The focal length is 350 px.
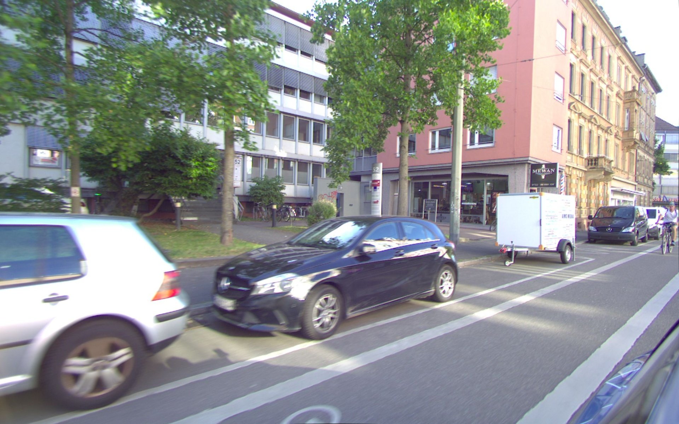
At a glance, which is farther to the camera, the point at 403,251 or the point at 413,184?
the point at 413,184

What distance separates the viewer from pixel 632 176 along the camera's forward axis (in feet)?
116

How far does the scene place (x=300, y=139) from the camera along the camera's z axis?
3381cm

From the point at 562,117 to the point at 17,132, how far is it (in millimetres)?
29651

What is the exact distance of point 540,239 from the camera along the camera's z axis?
32.7 ft

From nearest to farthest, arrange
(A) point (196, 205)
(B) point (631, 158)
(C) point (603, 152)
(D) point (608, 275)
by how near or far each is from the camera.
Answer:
(D) point (608, 275), (A) point (196, 205), (C) point (603, 152), (B) point (631, 158)

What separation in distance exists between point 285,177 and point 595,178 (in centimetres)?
2402

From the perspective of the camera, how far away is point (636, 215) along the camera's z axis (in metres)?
17.6

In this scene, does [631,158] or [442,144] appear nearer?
[442,144]

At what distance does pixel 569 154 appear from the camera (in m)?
23.1

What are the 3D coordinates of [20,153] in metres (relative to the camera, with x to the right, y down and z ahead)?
(-15.32, -2.54, 17.11)

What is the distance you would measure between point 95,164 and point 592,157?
31024 mm

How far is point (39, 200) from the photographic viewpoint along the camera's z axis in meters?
12.5

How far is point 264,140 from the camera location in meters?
25.7

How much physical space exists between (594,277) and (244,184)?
21.0 m

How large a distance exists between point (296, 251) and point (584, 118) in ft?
91.9

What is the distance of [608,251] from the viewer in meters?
13.2

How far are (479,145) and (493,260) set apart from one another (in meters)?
13.2

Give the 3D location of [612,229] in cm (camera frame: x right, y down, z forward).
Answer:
(1309, 96, 1655)

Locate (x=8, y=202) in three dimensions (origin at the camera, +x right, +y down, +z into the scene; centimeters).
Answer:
(-1108, -16, 1191)

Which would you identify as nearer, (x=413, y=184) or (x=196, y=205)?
(x=196, y=205)

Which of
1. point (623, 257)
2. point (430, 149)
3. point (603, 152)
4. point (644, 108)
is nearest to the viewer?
point (623, 257)

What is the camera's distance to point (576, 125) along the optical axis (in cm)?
2395
